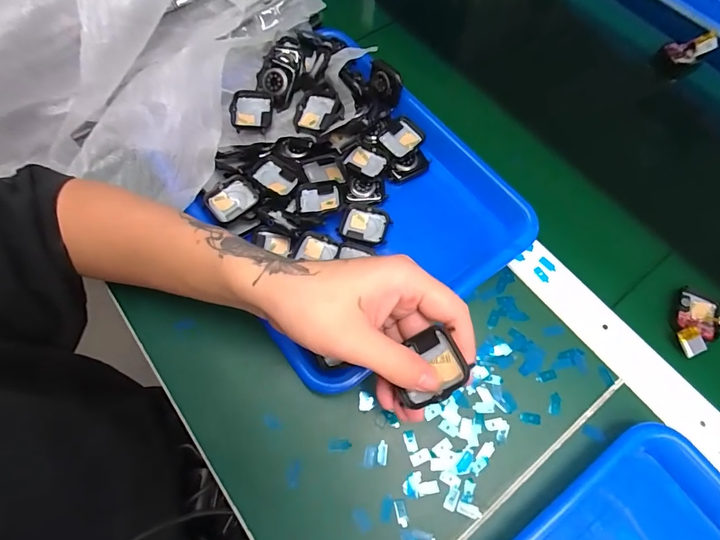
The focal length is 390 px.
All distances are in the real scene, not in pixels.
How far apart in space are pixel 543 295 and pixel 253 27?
1.301 feet

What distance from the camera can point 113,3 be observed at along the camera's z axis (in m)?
0.329

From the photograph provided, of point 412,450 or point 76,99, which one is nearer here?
point 412,450

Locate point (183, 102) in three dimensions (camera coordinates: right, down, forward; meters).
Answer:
(-0.165, -0.157, 0.370)

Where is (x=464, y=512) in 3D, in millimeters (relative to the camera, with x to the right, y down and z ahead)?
(77, 179, 292)

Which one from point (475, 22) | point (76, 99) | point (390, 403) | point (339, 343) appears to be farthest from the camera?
point (475, 22)

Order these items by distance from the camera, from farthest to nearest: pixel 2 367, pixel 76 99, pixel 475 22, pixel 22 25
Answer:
pixel 475 22
pixel 76 99
pixel 22 25
pixel 2 367

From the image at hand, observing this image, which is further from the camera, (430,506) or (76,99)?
(76,99)

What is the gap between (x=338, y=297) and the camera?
0.712 ft

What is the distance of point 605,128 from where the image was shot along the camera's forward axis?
2.345ft

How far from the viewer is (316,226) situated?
36.4 centimetres

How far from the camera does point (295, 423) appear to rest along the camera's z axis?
31.8 centimetres

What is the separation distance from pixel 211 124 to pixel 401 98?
18.5 centimetres

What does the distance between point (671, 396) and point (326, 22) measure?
0.511 m

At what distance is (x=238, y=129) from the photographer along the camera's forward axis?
0.368 meters

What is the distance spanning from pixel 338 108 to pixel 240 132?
0.096 m

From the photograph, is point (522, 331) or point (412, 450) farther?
point (522, 331)

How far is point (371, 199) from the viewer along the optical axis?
14.99 inches

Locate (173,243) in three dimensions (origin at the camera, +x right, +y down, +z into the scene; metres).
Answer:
(-0.125, -0.018, 0.267)

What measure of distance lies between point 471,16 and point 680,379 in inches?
30.94

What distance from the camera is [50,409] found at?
28.1 cm

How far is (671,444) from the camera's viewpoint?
280 millimetres

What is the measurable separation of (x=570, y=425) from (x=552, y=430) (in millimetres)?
15
